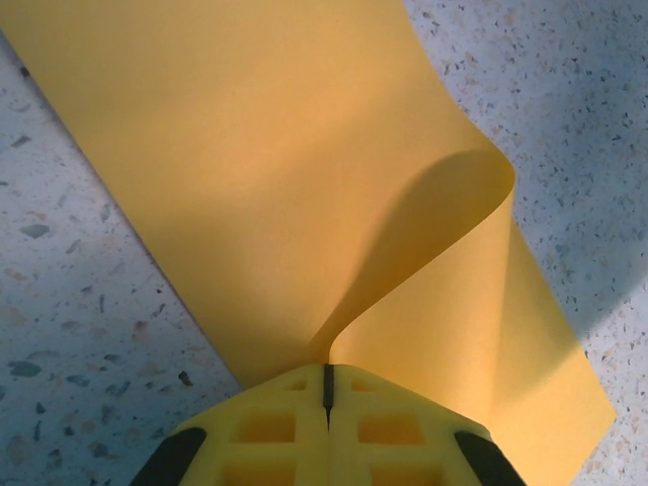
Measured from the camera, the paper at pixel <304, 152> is 3.8 in away.
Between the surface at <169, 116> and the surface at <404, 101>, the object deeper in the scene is the surface at <404, 101>.
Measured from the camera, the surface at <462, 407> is 4.2 in away.
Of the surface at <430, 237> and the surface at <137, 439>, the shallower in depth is the surface at <137, 439>.
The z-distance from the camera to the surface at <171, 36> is 3.4 in.
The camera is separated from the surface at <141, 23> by 3.3 in.
